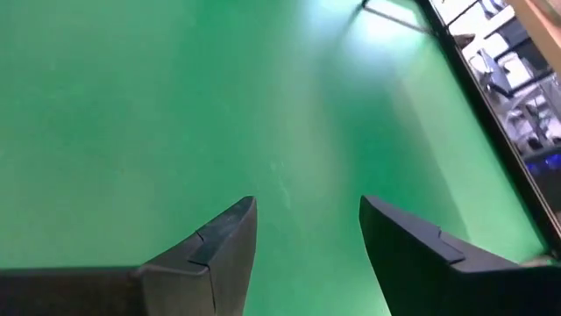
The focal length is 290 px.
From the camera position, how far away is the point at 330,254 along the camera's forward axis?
21.2 cm

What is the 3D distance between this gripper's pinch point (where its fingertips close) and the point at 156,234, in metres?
0.10

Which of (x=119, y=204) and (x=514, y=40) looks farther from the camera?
(x=514, y=40)

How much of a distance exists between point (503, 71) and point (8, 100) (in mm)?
4186

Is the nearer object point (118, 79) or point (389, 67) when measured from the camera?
point (118, 79)

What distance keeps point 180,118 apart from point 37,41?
0.09 m

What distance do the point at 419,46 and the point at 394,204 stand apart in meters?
0.32

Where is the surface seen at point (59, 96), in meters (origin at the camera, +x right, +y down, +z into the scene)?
(-0.134, -0.036, 0.165)

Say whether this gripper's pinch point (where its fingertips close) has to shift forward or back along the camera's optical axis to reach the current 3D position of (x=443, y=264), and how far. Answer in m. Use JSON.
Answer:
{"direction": "back", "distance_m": 0.050}

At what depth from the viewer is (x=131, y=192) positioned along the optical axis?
163mm

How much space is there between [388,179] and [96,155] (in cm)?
24.5

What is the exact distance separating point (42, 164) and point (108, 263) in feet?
0.21

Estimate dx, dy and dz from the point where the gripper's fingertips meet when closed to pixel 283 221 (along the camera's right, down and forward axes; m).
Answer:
(-0.013, 0.027, 0.095)

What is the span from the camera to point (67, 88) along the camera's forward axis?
0.556ft

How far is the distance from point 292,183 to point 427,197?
0.17m

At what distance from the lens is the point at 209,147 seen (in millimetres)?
200

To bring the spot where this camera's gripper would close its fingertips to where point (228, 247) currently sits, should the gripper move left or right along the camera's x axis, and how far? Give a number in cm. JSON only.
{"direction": "left", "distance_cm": 2.5}

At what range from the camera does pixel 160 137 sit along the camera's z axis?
0.609 ft

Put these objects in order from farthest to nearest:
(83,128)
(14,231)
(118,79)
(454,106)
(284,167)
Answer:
(454,106)
(284,167)
(118,79)
(83,128)
(14,231)

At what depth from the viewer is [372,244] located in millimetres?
95

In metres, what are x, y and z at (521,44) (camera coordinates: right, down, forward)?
(2.647, -1.280, 3.172)

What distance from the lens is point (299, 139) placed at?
0.808 feet

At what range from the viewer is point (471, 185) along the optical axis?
0.36 m

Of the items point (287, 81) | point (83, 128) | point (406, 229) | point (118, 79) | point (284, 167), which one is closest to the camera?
point (406, 229)

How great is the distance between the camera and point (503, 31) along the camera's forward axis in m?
3.38

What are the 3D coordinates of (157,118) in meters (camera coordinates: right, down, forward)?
(-0.086, -0.026, 0.190)

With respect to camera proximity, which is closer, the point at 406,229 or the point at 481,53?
the point at 406,229
